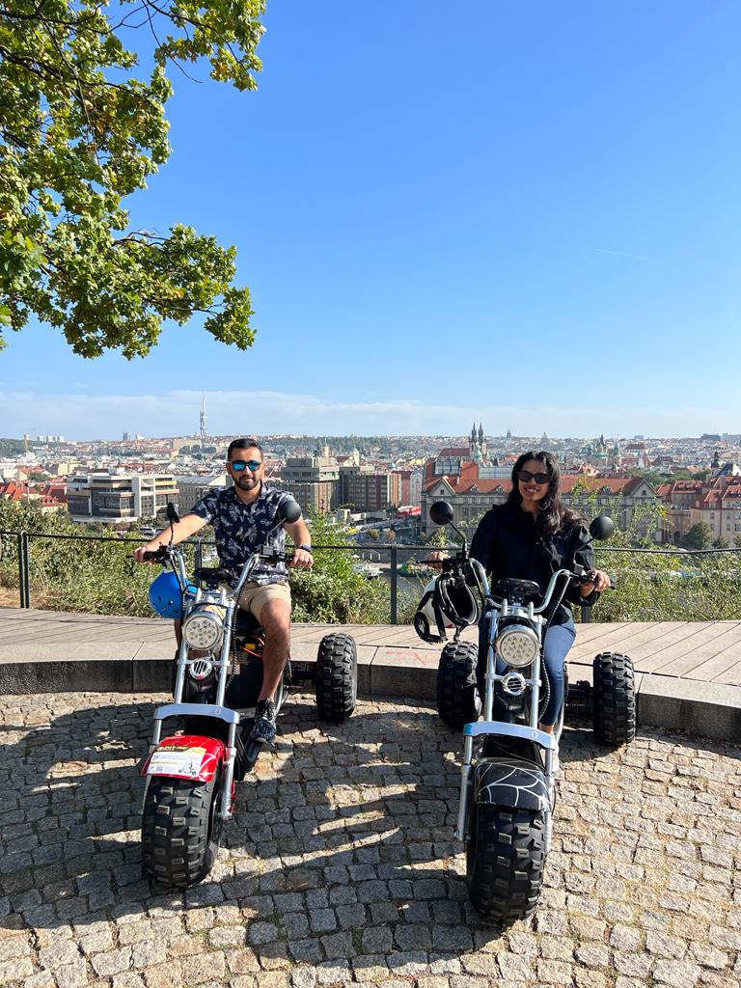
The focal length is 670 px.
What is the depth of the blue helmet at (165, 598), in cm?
342.0
